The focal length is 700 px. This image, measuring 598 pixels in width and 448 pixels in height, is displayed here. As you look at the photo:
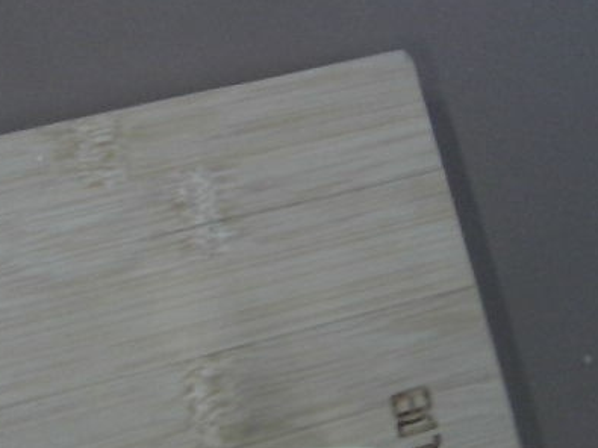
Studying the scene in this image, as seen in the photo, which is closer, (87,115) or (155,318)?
(155,318)

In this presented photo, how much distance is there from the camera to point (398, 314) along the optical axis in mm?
176

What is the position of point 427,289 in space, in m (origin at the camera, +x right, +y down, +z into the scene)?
(0.032, 0.017, 0.178)

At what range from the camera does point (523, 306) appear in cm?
19.6

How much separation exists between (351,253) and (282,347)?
0.03 meters

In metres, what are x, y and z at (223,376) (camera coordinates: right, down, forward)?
(-0.018, 0.037, 0.168)

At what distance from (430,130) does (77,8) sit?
102 mm

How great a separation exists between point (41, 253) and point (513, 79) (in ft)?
0.46

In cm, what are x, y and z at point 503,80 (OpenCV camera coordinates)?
(5.9, -4.1, 20.7)

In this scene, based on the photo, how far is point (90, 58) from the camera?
0.19 m

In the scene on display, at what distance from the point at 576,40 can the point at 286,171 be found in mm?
100

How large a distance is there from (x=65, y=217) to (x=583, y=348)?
0.14 meters

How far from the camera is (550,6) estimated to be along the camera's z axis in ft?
0.70

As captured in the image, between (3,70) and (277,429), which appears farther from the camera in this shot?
(3,70)

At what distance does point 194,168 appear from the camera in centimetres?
17.7

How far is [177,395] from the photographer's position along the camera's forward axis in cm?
16.6

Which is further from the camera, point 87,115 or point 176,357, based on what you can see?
point 87,115

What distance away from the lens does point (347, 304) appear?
0.575 feet

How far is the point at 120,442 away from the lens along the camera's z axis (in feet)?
0.53

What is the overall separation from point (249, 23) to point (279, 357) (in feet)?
0.31

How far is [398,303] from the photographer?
177 millimetres
